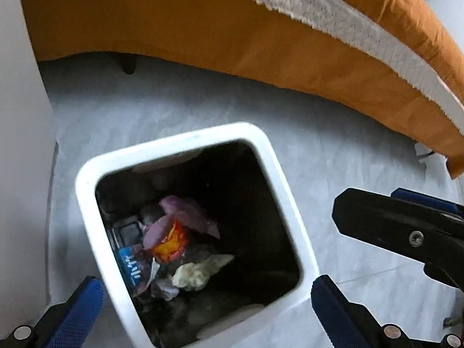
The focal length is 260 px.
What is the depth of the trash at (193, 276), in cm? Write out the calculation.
True span ≈ 9.7 cm
Opposite edges: (172, 283), (222, 267)
Apparent span = √((222 − 172)² + (283 − 267)²) = 52 px
Distance = focal length × true span / apparent span = 260 × 9.7 / 52 = 48.5 cm
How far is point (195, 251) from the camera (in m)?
0.460
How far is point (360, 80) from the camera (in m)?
0.462
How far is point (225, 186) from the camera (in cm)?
36.4
